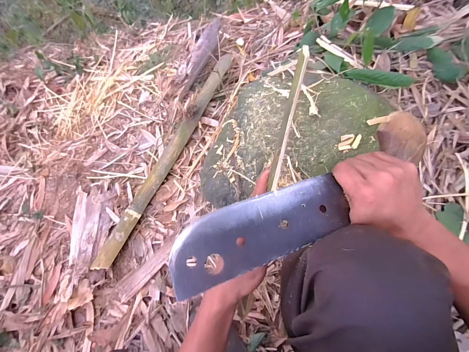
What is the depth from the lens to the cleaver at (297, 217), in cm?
27.5
